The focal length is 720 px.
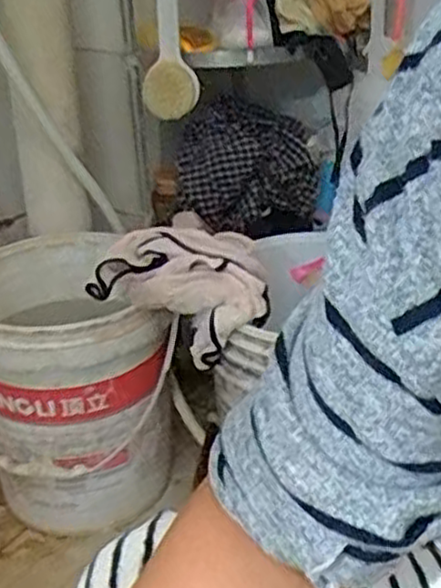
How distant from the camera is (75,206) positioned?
124.8 cm

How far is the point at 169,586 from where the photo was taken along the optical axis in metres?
0.321

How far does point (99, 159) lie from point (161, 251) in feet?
1.397

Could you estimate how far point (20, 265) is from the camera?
3.686 feet

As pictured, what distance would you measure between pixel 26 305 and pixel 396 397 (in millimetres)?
947

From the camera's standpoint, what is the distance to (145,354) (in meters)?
0.965

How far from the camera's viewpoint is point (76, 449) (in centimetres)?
97.9

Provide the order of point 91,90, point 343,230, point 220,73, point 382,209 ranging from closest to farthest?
point 382,209, point 343,230, point 220,73, point 91,90

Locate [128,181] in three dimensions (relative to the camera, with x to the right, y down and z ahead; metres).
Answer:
(-0.171, -0.207, 1.327)

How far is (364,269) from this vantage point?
259mm

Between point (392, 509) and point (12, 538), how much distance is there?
0.906 meters

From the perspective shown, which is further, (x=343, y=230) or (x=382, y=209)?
(x=343, y=230)

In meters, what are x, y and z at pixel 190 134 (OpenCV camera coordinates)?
(-0.046, -0.247, 1.107)

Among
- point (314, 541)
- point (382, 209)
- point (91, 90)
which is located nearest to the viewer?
point (382, 209)

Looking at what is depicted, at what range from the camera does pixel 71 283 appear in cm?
119.0

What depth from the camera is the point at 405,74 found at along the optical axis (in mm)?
247

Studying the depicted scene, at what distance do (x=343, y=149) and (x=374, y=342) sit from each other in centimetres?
89.5

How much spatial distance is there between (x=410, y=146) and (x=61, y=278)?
0.989 meters

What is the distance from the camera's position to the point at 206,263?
33.70 inches

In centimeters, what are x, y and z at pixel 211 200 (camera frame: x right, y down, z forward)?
(-1.3, -14.3, 109.7)

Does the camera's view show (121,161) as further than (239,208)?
Yes

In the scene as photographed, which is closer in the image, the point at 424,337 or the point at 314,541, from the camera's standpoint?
the point at 424,337

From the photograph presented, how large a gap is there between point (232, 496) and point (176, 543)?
3.5 cm
